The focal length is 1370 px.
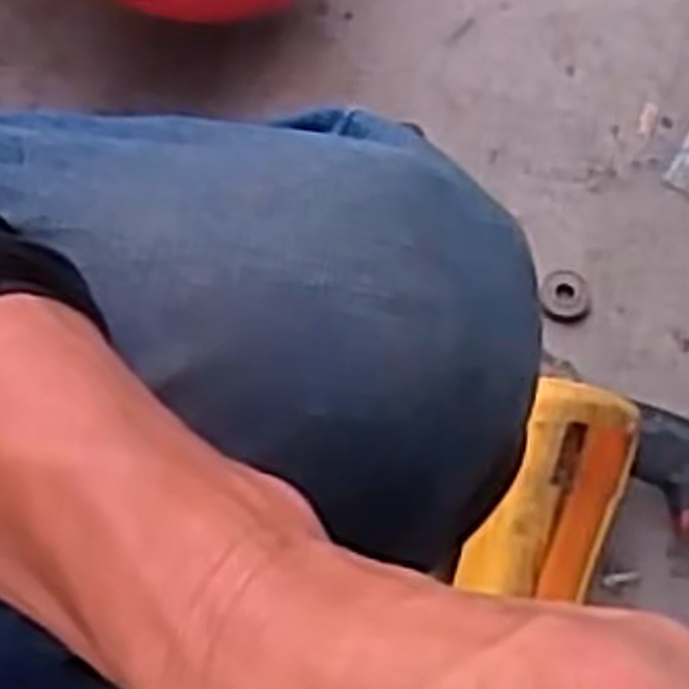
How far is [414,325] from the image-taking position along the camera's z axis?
35.3cm

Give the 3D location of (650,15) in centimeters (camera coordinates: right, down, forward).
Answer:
(21.3, -22.7, 92.6)

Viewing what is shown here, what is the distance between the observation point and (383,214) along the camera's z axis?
0.358 metres

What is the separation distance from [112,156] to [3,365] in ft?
0.321

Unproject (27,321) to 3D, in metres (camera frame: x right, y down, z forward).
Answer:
(-0.071, -0.005, 0.310)

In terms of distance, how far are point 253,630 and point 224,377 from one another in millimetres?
99

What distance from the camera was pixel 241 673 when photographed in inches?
10.26

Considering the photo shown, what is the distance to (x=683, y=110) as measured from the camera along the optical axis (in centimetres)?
89.0

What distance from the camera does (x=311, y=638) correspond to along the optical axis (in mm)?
259

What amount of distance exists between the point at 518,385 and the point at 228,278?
0.084 metres

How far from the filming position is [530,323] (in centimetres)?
38.5

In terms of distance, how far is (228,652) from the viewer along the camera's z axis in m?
0.264

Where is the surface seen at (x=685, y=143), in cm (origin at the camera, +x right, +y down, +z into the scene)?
(22.2, -13.1, 88.1)

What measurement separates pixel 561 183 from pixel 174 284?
0.552 metres

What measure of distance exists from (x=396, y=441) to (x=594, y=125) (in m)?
0.569

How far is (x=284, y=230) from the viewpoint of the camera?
1.158 feet

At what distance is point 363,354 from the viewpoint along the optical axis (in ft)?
1.155
